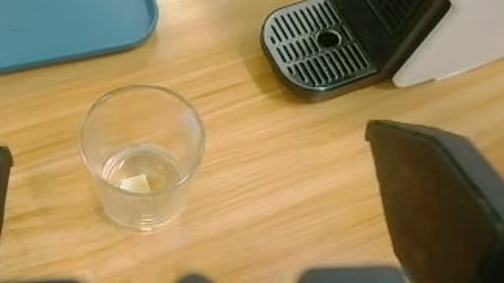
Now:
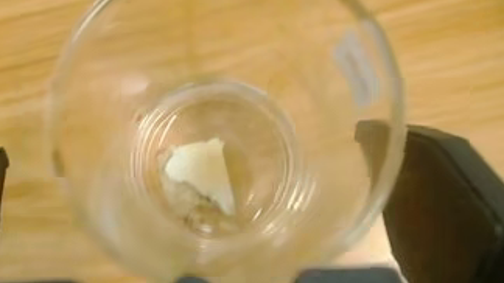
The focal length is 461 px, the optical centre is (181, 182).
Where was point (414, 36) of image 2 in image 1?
[230, 120]
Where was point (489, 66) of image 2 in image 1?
[266, 130]
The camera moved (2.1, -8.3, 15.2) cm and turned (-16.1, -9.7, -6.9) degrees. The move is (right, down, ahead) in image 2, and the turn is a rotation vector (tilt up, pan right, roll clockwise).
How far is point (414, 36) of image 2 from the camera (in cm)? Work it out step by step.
Same point in image 1: (230, 120)
Lens distortion: small
Without the rotation = (230, 120) rotated by (16.1, 9.7, 6.9) degrees = (336, -13)
Disparity in x = 336 - 414 = -78 px
Pixels from centre = 336 - 181 = 155 px
Depth = (focal length × move right - pixels from centre × move ahead) / disparity = (461 × 2.1 - 155 × 15.2) / (-78) = (968.1 - 2356) / (-78) = -1387.9 / (-78) = 17.8 cm
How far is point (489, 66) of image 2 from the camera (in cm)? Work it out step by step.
Same point in image 1: (266, 130)
Lens distortion: small
Without the rotation = (266, 130) rotated by (16.1, 9.7, 6.9) degrees = (375, 2)
Disparity in x = 375 - 489 = -114 px
Pixels from centre = 375 - 181 = 194 px
Depth = (focal length × move right - pixels from centre × move ahead) / disparity = (461 × 2.1 - 194 × 15.2) / (-114) = (968.1 - 2948.8) / (-114) = -1980.7 / (-114) = 17.4 cm
